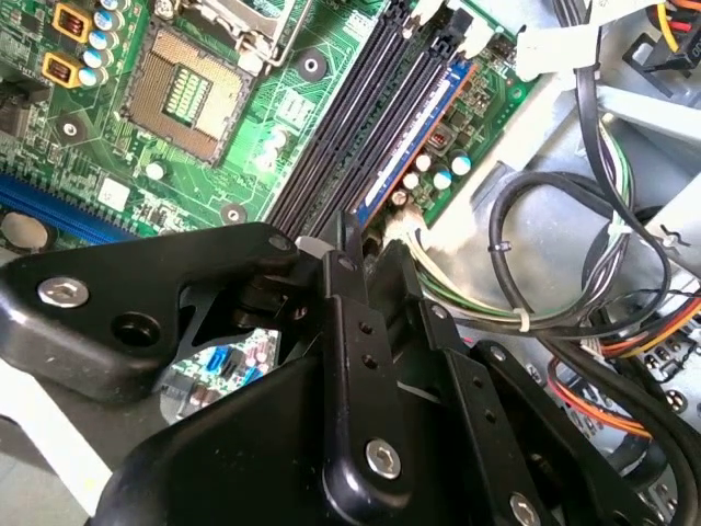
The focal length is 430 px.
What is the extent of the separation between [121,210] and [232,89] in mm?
80

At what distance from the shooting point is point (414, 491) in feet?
0.220

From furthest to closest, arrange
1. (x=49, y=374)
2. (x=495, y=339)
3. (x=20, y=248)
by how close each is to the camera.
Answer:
(x=495, y=339) > (x=20, y=248) > (x=49, y=374)

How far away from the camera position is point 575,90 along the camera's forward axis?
149 mm

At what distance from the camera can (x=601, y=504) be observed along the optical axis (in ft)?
0.249

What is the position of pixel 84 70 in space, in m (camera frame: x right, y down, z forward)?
(-0.101, -0.073, 0.164)

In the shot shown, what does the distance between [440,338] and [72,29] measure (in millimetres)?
171

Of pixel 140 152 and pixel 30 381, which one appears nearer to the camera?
pixel 30 381

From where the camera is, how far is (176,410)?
247 mm

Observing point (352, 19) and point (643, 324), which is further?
point (643, 324)

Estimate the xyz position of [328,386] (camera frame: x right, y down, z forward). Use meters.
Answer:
(-0.004, 0.022, 0.076)

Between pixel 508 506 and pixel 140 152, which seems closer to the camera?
pixel 508 506

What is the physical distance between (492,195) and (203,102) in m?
0.139

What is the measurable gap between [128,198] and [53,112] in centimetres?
4.4

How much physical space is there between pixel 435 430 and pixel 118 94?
0.577ft

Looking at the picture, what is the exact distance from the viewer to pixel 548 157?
0.662 ft

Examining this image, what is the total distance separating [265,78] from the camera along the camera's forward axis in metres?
0.173

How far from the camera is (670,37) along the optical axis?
0.142 metres

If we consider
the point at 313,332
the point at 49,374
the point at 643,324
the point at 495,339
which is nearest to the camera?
the point at 49,374

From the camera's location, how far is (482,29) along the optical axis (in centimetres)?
14.9

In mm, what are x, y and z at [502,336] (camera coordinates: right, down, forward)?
(89, 43, 250)

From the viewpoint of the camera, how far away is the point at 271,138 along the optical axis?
0.181 m
